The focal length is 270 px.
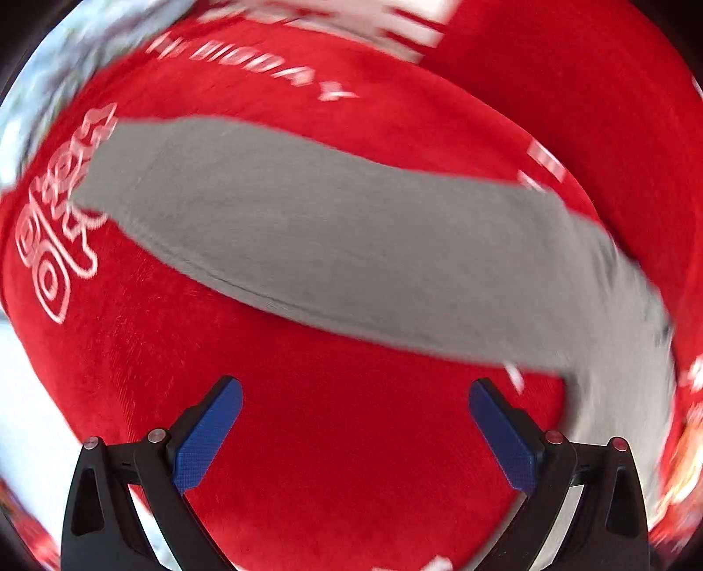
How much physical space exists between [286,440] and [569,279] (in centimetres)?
22.7

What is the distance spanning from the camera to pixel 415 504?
12.5 centimetres

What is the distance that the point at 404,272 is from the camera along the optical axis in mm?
151

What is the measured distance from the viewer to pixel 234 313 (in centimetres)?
14.4

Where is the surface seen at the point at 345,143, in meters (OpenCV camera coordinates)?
(-0.006, -0.112, 0.173)

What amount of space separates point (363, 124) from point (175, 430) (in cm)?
22.1

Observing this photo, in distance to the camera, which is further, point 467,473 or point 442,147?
point 442,147

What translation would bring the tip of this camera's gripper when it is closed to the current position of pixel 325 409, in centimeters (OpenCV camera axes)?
(-1.5, 2.5, 0.7)

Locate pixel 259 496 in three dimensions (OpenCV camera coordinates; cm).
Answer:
(-5.5, 11.6, 12.1)

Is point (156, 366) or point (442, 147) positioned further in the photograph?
point (442, 147)

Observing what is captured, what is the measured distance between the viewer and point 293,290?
0.471 ft

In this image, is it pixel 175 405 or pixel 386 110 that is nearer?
pixel 175 405

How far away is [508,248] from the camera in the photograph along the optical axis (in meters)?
0.16

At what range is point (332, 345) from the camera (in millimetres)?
145

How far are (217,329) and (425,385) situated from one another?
12.2 cm

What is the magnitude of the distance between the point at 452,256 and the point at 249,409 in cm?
14.9

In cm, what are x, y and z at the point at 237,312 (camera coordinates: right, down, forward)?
(-6.6, 0.8, 14.4)

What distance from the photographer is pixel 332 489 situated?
0.12m

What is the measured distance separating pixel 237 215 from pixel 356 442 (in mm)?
149

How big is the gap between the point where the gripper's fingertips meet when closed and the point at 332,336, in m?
0.02

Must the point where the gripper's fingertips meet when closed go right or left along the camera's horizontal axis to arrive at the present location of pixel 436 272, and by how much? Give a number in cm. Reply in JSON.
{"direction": "right", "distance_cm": 4.9}

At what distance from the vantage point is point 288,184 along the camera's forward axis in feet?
0.51

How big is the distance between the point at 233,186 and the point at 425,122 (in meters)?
0.16

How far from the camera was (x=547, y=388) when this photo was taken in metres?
0.14

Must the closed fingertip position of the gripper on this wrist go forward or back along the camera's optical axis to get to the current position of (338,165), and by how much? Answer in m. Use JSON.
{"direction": "forward", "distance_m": 0.032}
